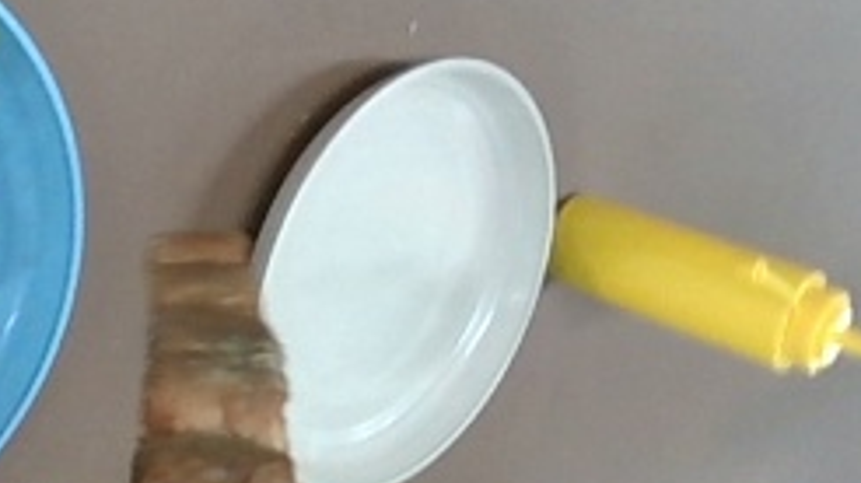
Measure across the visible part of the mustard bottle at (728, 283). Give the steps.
Actual size: about 4.9 cm
Opposite edges: (709, 341), (740, 248)
Apparent size = sqrt((740 - 709)^2 + (341 - 248)^2) = 98 px
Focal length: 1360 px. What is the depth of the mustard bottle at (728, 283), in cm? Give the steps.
Depth = focal length * actual size / apparent size = 1360 * 4.9 / 98 = 68.0 cm
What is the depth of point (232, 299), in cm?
16.9
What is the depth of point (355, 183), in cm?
59.0
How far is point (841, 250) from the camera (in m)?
1.092
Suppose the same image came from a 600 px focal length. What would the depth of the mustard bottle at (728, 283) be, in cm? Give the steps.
Depth = focal length * actual size / apparent size = 600 * 4.9 / 98 = 30.0 cm
